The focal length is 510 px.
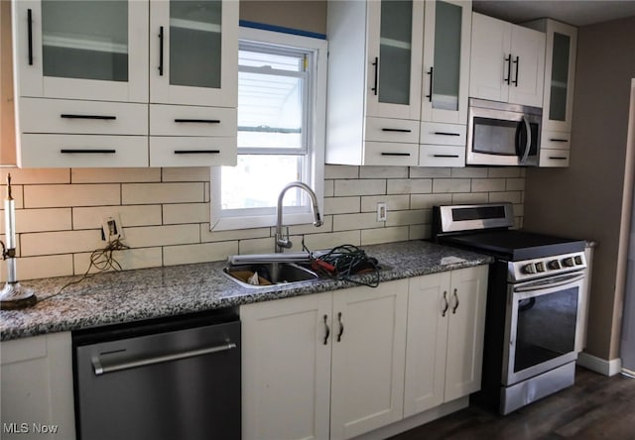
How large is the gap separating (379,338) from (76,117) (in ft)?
5.21

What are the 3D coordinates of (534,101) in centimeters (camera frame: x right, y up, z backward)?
(140, 76, -330)

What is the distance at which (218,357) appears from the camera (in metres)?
1.90

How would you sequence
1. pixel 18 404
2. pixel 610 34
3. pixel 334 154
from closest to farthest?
pixel 18 404
pixel 334 154
pixel 610 34

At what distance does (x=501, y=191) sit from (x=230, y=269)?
2236mm

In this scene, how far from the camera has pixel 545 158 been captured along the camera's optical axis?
135 inches

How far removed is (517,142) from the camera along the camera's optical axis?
10.7ft

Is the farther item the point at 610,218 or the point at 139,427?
the point at 610,218

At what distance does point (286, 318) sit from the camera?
2.09m

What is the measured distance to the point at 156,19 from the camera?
195 cm

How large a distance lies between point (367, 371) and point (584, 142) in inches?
89.6

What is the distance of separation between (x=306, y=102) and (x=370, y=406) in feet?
5.28

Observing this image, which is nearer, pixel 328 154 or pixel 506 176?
pixel 328 154

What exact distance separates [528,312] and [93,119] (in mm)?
2372

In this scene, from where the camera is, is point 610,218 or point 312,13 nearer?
point 312,13

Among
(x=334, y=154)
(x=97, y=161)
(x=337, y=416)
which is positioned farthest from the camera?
(x=334, y=154)

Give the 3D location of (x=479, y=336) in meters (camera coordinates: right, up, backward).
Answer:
(0.90, -0.65, -2.85)

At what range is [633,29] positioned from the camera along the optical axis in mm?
3184

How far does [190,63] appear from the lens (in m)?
2.05

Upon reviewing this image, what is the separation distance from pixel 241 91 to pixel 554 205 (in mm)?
2432

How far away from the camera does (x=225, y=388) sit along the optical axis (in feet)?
6.36

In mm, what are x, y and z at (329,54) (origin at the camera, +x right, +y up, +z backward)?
(67, 899, -2771)

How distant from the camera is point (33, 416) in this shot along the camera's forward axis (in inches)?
63.9
